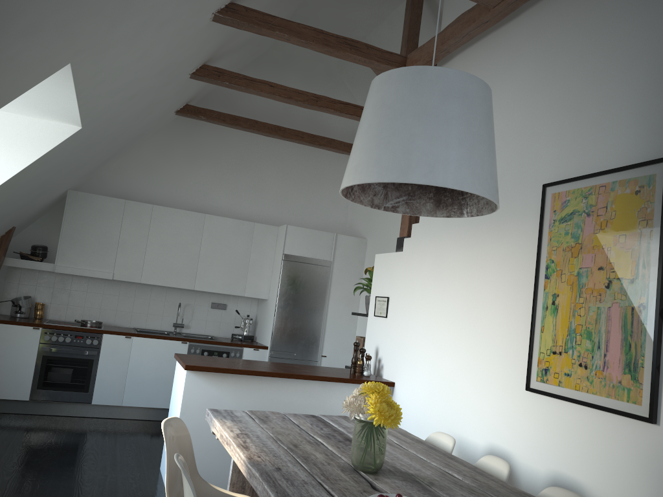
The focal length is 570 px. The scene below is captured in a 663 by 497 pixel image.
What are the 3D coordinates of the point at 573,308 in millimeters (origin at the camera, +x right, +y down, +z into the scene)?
(1253, 310, 2974)

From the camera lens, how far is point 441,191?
9.26 feet

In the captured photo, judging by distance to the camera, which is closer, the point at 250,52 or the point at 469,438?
the point at 469,438

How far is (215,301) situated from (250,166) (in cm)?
179

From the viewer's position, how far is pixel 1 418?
552 centimetres

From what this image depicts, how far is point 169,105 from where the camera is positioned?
6.16 m

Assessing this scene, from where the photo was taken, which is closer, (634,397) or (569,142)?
(634,397)

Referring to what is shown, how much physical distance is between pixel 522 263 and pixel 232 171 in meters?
4.75

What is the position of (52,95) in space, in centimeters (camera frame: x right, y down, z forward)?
(-182, -100, 375)

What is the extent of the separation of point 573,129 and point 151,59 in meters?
2.92

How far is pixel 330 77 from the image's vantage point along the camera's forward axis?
313 inches

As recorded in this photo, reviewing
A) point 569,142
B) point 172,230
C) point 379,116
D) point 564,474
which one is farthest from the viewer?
point 172,230

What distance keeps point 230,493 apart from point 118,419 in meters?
3.63

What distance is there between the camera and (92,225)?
633cm

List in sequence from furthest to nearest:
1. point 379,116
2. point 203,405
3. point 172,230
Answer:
point 172,230 → point 203,405 → point 379,116

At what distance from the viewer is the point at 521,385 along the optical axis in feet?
10.8

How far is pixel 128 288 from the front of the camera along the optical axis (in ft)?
22.5

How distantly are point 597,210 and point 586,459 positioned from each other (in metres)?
1.23

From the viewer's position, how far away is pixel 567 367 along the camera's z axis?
2.95 metres

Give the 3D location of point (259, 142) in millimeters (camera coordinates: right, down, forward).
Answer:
(-948, -1390, 7538)

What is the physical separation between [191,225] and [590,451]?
5.04 meters

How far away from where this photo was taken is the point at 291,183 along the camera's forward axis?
302 inches

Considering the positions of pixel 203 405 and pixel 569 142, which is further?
pixel 203 405
